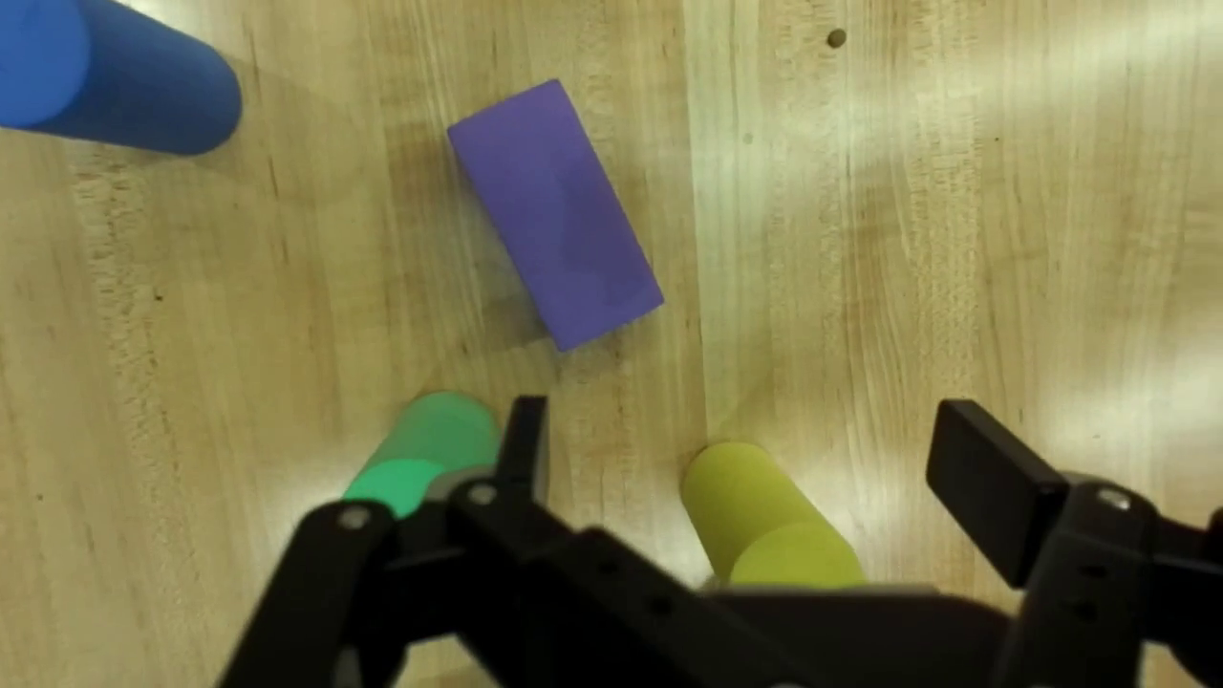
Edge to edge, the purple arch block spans 4 centimetres.
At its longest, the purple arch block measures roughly 8 centimetres.
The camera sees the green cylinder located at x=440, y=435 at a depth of 21 centimetres.
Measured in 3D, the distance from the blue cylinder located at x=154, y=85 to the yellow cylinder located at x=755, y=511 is 21 centimetres.
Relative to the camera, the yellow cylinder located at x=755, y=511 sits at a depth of 21 centimetres.
